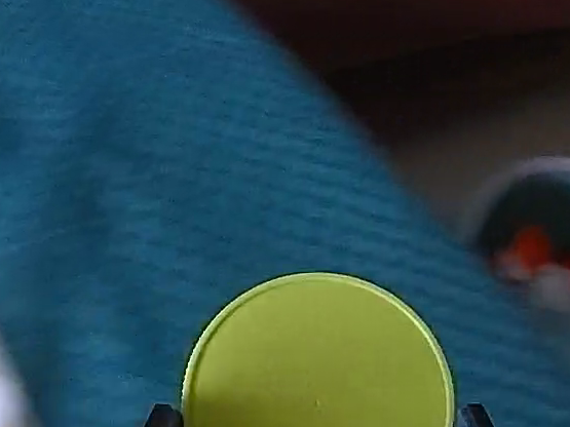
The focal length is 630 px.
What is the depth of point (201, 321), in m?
0.24
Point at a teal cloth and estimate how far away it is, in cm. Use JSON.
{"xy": [140, 161], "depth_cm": 27.7}
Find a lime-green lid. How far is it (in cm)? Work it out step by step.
Location: (317, 388)
Endpoints: (183, 407), (453, 407)
Size in the image = 453 - 183 = 270 px
Physical size ≈ 5.2 cm
Distance from the camera = focal length · physical size / size in the image = 630 · 5.2 / 270 = 12.1 cm
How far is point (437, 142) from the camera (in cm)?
103.4
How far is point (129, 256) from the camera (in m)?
0.25
